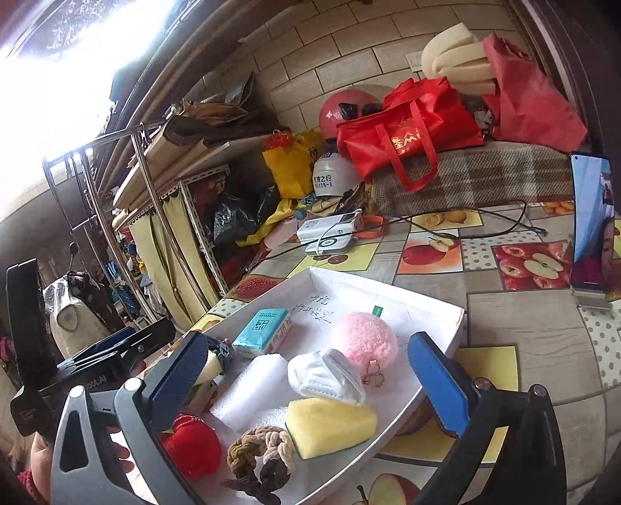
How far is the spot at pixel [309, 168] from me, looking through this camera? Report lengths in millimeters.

about 843 millimetres

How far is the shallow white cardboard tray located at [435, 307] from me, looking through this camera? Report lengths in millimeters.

about 200 millimetres

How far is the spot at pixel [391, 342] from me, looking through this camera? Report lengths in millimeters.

about 191 millimetres

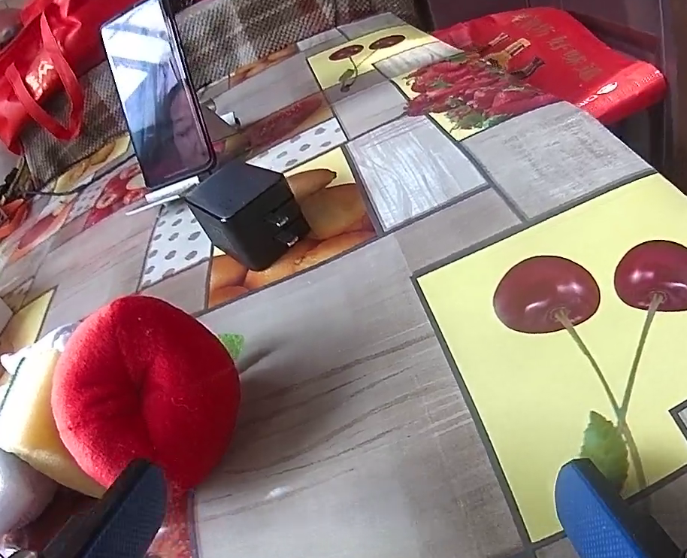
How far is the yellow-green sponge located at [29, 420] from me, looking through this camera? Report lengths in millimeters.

about 132 millimetres

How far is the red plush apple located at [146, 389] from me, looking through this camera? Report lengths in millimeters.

about 133 millimetres

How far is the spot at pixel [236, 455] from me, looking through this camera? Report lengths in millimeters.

about 156 millimetres

